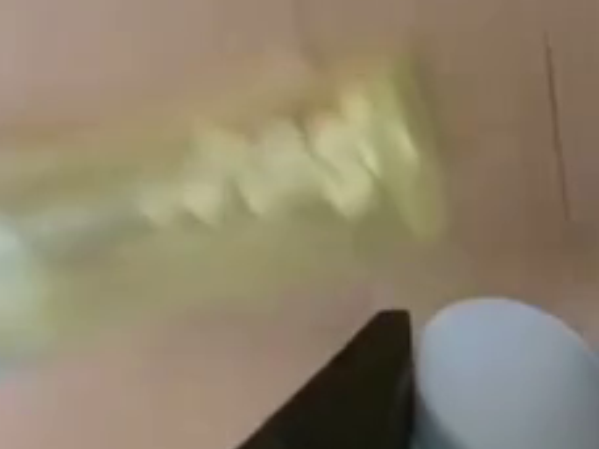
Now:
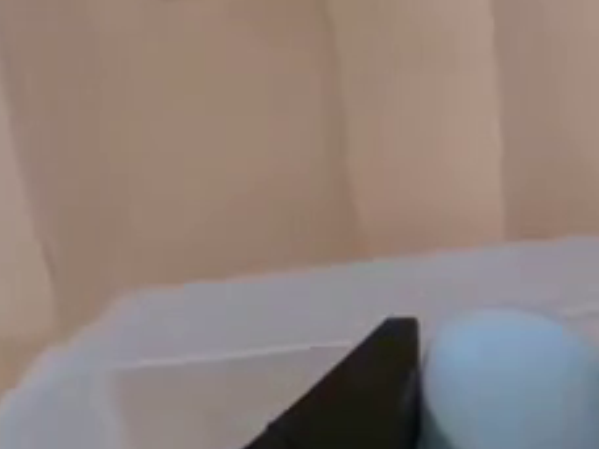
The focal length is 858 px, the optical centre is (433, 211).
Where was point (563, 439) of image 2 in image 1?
moved
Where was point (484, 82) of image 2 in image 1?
out of view
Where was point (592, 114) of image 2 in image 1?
out of view
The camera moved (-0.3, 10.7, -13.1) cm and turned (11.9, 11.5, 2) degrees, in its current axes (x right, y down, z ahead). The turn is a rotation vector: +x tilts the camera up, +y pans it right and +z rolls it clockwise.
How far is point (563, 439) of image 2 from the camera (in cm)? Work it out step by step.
In image 1: it moved, so can't triangulate
Depth by eye ~ 9.5 cm
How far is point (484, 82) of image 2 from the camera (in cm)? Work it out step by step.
In image 1: out of view, so can't triangulate
Depth by eye ~ 25.9 cm
